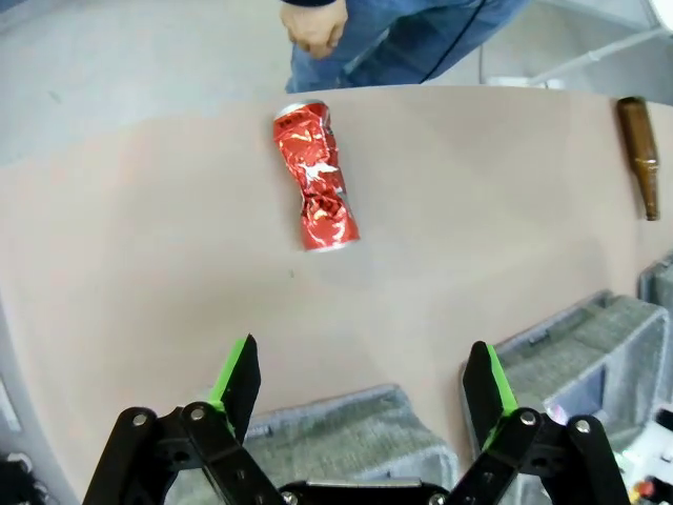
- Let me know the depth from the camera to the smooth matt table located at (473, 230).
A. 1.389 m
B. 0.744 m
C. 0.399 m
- C
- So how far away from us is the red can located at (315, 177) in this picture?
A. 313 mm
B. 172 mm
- A
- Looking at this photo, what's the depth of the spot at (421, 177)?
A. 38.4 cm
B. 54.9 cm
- A
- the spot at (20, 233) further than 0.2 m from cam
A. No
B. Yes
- B
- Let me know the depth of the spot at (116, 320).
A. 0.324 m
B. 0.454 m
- A
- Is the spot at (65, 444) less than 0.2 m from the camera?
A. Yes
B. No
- B
